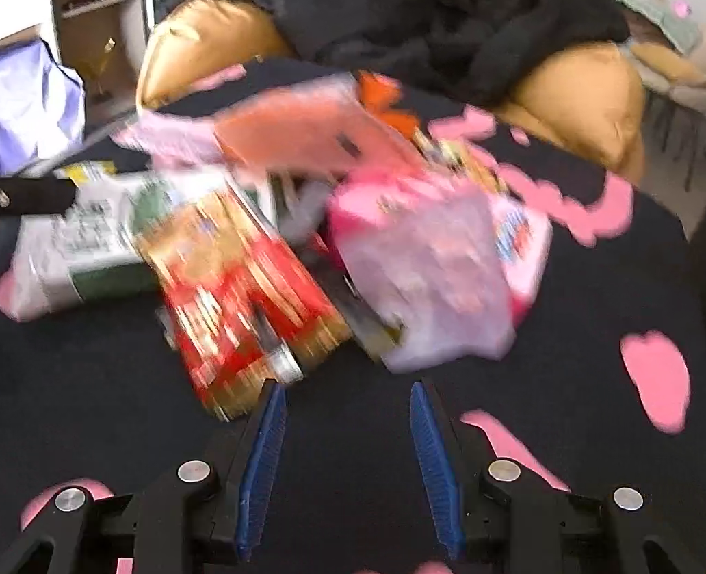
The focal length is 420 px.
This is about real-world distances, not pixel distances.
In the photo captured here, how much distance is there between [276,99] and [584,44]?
1.503 feet

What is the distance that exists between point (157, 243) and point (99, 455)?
0.100 m

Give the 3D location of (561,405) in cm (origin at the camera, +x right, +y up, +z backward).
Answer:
(11.1, -6.3, -19.9)

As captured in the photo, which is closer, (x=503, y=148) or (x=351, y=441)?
(x=351, y=441)

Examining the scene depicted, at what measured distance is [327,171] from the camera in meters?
0.206

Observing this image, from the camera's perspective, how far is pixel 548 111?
1.489ft

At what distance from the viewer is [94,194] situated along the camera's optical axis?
0.199m

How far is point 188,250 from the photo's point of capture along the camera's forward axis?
177mm

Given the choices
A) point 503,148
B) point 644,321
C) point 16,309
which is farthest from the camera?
point 503,148

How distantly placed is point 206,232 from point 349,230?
73 mm

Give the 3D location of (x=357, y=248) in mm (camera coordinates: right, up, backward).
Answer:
(2, 18, -198)

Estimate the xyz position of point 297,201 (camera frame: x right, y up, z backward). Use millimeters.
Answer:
(-29, 46, -223)

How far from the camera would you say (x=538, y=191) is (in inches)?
13.35

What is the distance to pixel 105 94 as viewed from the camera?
61.12 inches

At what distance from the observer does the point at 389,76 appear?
1.480 ft

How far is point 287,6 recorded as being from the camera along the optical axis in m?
0.499

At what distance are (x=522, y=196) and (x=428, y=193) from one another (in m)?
0.152

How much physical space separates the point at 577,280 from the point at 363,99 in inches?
7.45

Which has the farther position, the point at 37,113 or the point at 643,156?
the point at 37,113

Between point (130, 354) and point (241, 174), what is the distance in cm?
11.1

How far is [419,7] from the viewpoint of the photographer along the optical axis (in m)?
0.526

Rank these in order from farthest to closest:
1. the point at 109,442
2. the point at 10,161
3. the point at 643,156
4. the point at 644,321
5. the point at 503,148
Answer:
the point at 10,161, the point at 643,156, the point at 503,148, the point at 644,321, the point at 109,442

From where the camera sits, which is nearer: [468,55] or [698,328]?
[698,328]
